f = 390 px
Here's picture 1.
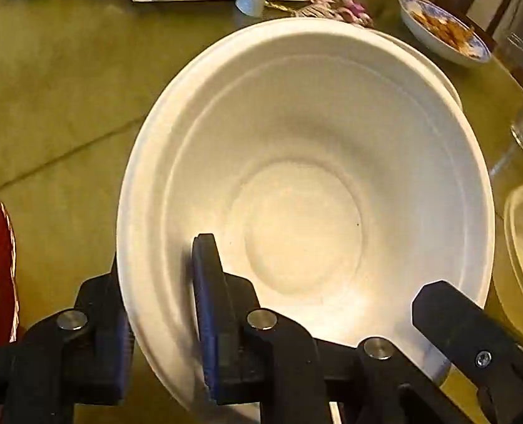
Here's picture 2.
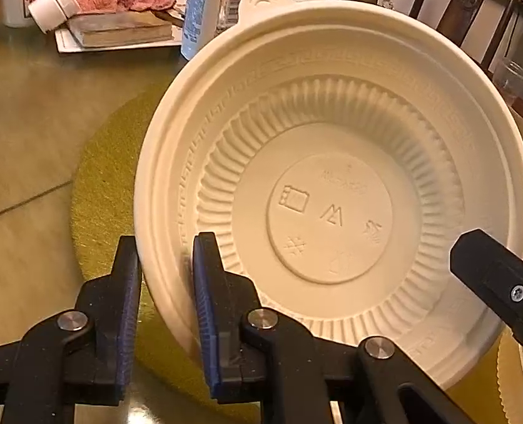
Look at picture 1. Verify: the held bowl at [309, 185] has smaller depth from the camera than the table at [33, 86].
Yes.
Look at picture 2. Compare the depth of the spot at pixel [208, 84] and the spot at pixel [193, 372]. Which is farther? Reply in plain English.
Out of the spot at pixel [208, 84] and the spot at pixel [193, 372], the one further from the camera is the spot at pixel [193, 372].
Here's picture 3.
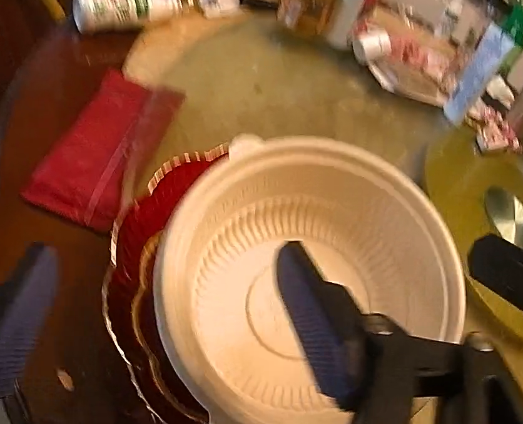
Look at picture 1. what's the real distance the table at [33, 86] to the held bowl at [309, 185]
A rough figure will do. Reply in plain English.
The table at [33, 86] and the held bowl at [309, 185] are 11 inches apart.
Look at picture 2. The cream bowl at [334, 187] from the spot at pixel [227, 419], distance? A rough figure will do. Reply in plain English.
The estimated distance from the spot at pixel [227, 419] to the cream bowl at [334, 187] is 5 inches.
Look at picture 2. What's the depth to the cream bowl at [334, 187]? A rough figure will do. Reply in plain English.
Seen from the camera, the cream bowl at [334, 187] lies at a depth of 7 inches.
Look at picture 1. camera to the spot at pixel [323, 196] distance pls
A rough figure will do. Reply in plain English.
Relative to the camera, the spot at pixel [323, 196] sits at a depth of 6 inches.
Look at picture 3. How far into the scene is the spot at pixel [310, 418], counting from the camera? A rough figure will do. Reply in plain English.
The spot at pixel [310, 418] has a depth from the camera of 6 inches.
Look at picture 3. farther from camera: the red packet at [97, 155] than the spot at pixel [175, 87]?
No.
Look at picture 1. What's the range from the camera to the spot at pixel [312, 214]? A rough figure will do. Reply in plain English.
The scene depth at the spot at pixel [312, 214] is 6 inches.
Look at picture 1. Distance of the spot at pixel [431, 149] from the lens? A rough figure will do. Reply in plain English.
From the lens, the spot at pixel [431, 149] is about 6 inches away.
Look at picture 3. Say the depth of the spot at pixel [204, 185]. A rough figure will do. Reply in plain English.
In camera coordinates, the spot at pixel [204, 185] has a depth of 7 inches.
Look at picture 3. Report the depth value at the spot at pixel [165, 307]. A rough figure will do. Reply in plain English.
Measured from the camera, the spot at pixel [165, 307] is 6 inches away.
